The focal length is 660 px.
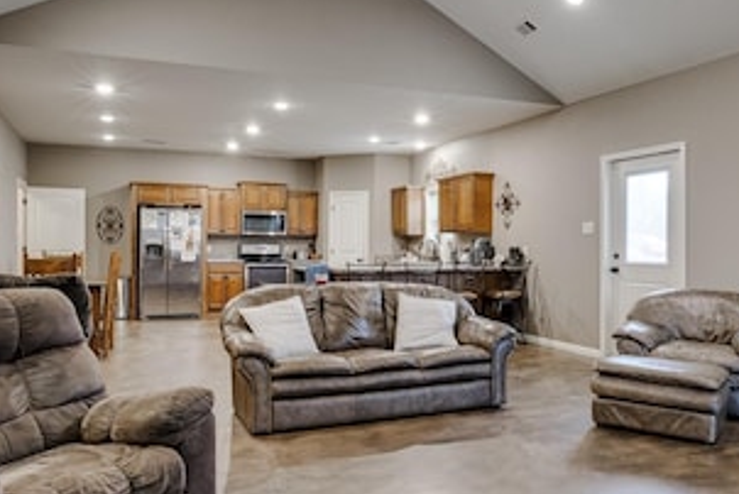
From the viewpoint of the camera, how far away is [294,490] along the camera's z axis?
3.04 metres

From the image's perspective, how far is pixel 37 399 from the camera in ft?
7.87

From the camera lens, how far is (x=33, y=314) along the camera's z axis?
250cm

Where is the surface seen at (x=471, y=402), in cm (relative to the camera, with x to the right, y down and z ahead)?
(69, 105, 439)

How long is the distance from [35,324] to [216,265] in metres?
8.12

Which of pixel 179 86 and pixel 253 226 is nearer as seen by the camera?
pixel 179 86

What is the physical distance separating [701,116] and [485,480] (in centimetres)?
380

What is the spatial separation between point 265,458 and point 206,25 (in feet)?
11.6

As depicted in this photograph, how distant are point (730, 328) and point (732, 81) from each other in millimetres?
1964

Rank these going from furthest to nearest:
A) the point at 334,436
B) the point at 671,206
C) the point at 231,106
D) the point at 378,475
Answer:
1. the point at 231,106
2. the point at 671,206
3. the point at 334,436
4. the point at 378,475

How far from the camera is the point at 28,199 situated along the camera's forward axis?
9625 millimetres

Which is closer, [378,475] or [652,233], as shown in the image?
[378,475]

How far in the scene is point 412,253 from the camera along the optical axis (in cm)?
1016

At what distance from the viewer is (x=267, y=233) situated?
10779 mm

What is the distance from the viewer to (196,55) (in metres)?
5.33

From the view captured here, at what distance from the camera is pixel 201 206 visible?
1028cm

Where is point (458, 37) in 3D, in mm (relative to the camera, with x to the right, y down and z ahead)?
(866, -2009, 6322)

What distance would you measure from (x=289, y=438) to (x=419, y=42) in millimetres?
3905

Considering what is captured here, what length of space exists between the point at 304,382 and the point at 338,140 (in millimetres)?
5777

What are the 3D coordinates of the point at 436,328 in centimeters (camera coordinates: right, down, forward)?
(47, 57, 456)

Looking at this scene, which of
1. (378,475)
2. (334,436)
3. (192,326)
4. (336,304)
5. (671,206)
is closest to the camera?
(378,475)

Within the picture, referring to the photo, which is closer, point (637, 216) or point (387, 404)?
point (387, 404)

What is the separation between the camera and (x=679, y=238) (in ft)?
18.3
